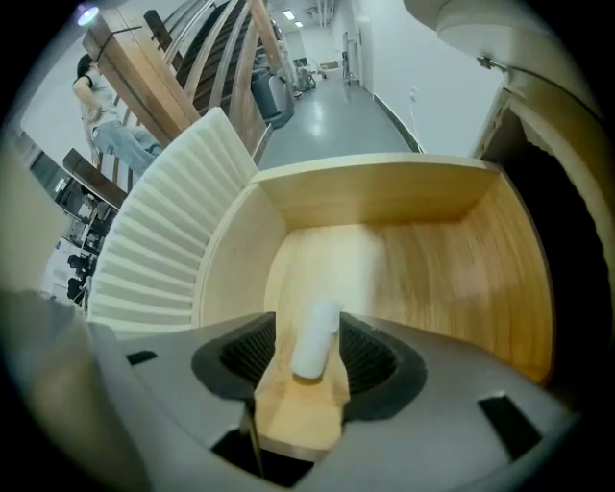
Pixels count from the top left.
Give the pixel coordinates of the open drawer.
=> (404,278)
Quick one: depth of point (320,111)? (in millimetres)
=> The camera is 1387 mm from point (320,111).
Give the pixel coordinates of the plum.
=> I can't tell, because I don't see any plum.
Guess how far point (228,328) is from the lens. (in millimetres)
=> It's 64 mm away.
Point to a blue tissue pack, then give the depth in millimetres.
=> I can't spot any blue tissue pack.
